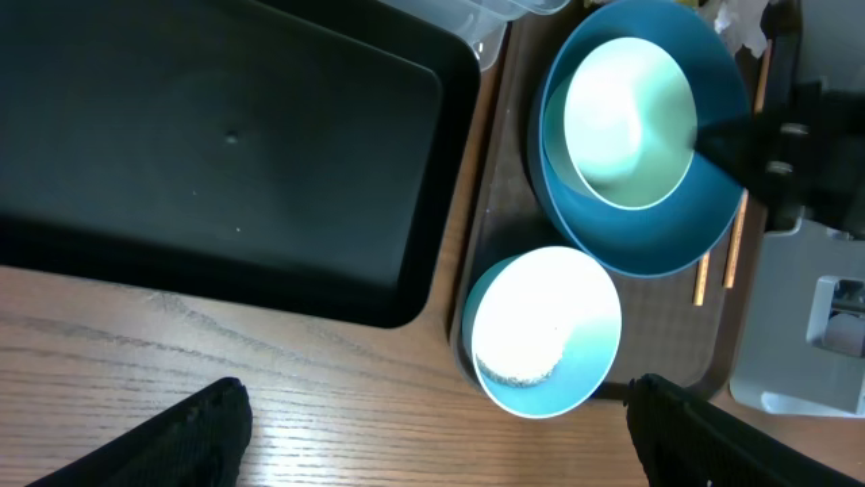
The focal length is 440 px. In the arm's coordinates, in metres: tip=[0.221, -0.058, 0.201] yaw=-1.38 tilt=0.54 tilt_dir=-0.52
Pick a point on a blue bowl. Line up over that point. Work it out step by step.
Blue bowl: at (646, 242)
Where the gripper would land: (319, 276)
Error right in the image ≈ 0.256 m
Error up in the image ≈ 0.021 m
Image right, in the arm's axes = (cos(yaw), sin(yaw)) = (cos(-1.38), sin(-1.38)) = (0.190, -0.982)
Image up, in the arm's axes = (-sin(yaw), cos(yaw)) = (0.982, 0.190)
Move = error right * image right + error up * image up = 0.256 * (0.190, -0.982) + 0.021 * (0.982, 0.190) = (0.069, -0.247) m
New position = tip + move = (0.221, -0.058) + (0.069, -0.247) = (0.290, -0.305) m
Length of the move = sqrt(0.069^2 + (-0.247)^2) = 0.256 m
Already lined up (within 0.02 m)? 0.256 >= 0.02, so no
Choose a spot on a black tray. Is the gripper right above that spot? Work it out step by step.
Black tray: at (235, 130)
Where the gripper would land: (319, 276)
Error right in the image ≈ -0.049 m
Error up in the image ≈ 0.091 m
Image right, in the arm's axes = (cos(yaw), sin(yaw)) = (cos(-1.38), sin(-1.38)) = (0.190, -0.982)
Image up, in the arm's axes = (-sin(yaw), cos(yaw)) = (0.982, 0.190)
Move = error right * image right + error up * image up = -0.049 * (0.190, -0.982) + 0.091 * (0.982, 0.190) = (0.080, 0.065) m
New position = tip + move = (0.221, -0.058) + (0.080, 0.065) = (0.301, 0.007) m
Length of the move = sqrt(0.080^2 + 0.065^2) = 0.103 m
Lined up (within 0.02 m)? 0.103 >= 0.02, so no
